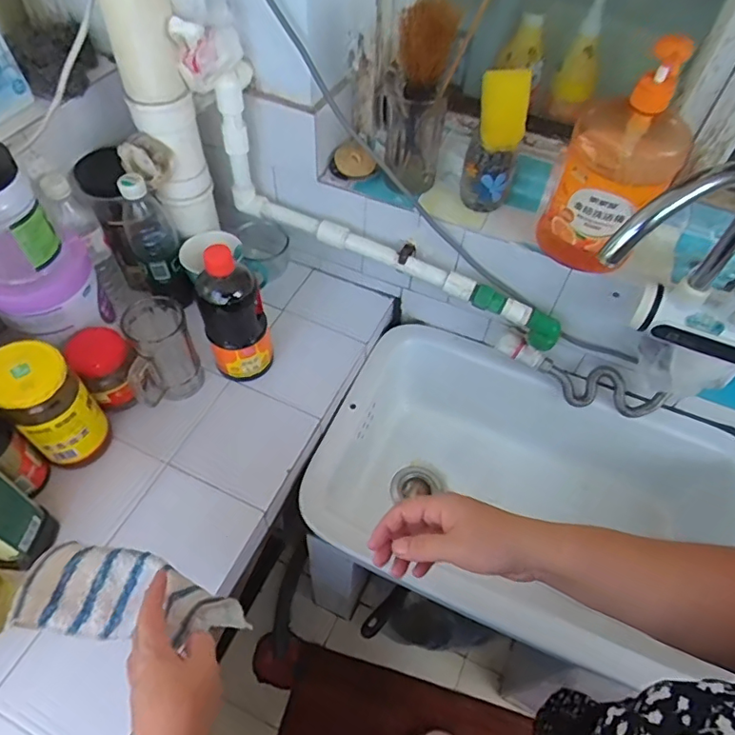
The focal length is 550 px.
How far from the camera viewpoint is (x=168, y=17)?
24.05 inches

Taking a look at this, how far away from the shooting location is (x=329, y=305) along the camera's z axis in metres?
0.978

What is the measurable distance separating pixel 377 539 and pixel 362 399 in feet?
2.067

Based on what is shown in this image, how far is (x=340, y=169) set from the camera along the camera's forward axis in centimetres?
82.5

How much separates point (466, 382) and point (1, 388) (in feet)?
2.178

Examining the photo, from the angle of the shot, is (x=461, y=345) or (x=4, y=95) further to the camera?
(x=461, y=345)

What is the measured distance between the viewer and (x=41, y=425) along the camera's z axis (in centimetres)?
61.7

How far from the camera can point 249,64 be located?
0.712 m

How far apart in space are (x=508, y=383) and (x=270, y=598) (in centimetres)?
78.4

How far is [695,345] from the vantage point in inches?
25.69

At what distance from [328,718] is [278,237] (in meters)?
1.021

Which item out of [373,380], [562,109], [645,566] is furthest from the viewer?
[373,380]

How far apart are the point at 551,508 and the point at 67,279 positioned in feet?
2.942

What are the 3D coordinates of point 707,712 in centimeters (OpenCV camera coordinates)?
(18.0, 18.2, 29.0)

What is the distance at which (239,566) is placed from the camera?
0.706 m

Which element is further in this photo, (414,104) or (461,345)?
(461,345)

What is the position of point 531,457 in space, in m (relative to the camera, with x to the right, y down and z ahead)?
(0.299, 0.164, 0.999)

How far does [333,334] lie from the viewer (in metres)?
0.876

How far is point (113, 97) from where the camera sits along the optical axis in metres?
0.779

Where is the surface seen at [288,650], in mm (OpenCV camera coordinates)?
(-177, 640, 1239)

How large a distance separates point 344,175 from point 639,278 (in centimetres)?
42.6

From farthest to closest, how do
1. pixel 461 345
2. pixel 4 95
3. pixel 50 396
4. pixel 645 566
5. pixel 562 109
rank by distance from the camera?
pixel 461 345, pixel 562 109, pixel 4 95, pixel 50 396, pixel 645 566
